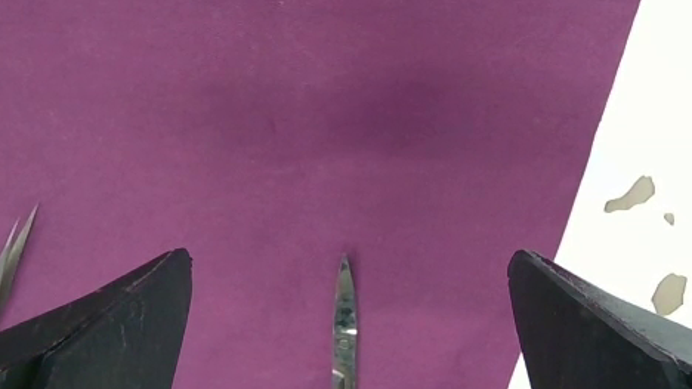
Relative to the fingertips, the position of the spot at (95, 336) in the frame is lower.
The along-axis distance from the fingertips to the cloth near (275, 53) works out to 82 millimeters.
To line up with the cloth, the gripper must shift left.
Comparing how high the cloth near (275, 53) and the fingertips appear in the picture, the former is higher.
